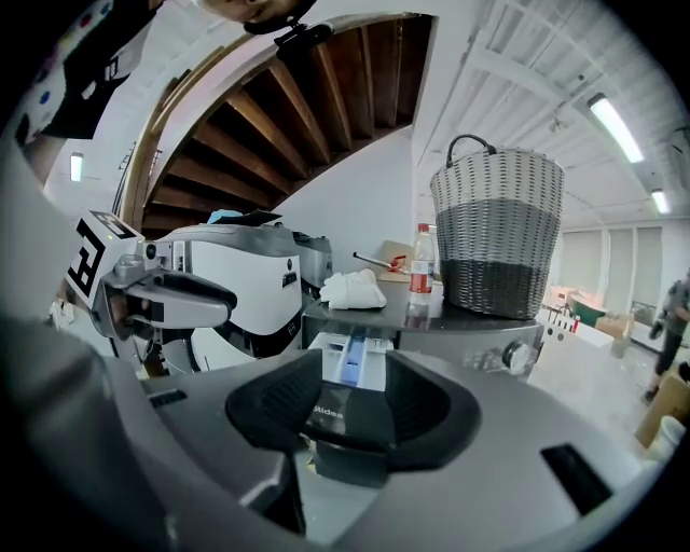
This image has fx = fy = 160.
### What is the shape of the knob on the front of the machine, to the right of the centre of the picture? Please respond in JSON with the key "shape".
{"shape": "round"}

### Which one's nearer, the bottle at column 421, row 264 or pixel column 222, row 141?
bottle at column 421, row 264

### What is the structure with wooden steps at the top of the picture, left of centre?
A staircase

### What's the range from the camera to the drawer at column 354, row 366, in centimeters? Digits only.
25.8

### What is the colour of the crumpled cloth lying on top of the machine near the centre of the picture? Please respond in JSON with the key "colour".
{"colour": "white"}

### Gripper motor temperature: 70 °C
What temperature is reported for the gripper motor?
The gripper motor temperature is reported as 70 °C.

